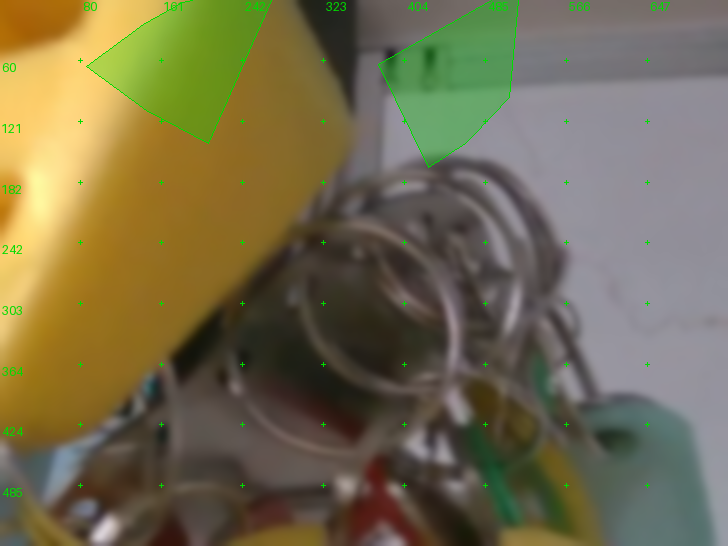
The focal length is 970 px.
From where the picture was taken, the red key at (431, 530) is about 4.1 inches away.
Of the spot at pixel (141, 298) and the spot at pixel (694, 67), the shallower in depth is the spot at pixel (141, 298).
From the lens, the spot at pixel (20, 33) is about 2.7 inches away.
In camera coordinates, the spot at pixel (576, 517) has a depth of 4.5 inches.
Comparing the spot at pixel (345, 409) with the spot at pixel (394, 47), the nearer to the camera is the spot at pixel (345, 409).
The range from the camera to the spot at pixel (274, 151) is 2.8 inches.
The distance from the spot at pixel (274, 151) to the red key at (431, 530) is 2.1 inches.
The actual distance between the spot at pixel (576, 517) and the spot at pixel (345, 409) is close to 1.2 inches.
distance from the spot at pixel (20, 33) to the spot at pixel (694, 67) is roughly 27.2 inches
